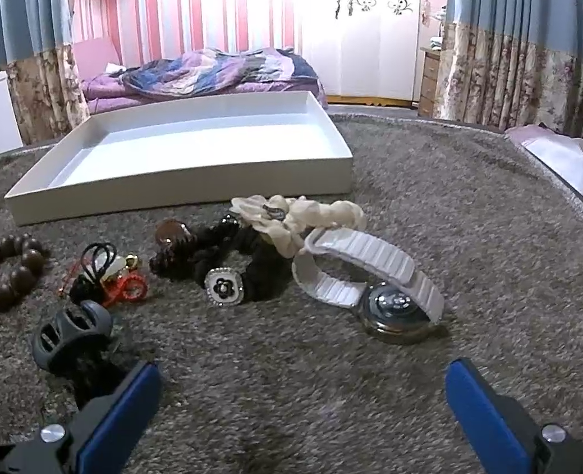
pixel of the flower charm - <225, 287>
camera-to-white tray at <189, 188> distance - 26.8 centimetres.
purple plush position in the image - Not in view.
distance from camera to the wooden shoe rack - Can't see any wooden shoe rack.
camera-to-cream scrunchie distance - 18.2 centimetres.
